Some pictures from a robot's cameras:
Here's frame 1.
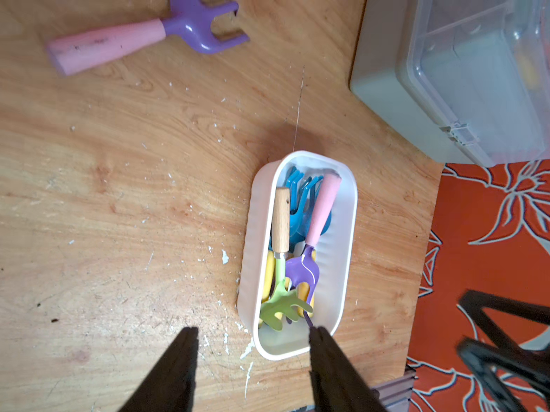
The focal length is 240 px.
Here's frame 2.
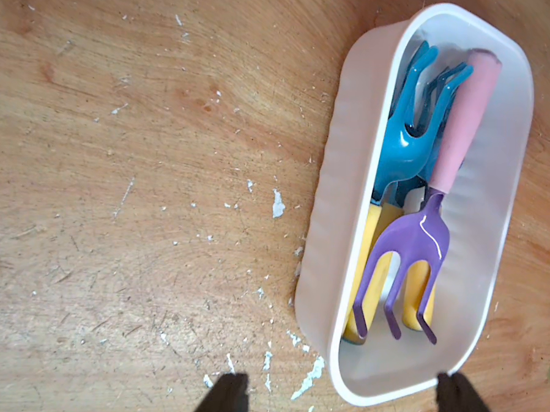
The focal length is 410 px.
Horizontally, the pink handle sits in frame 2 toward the right.
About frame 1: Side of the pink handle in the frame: left.
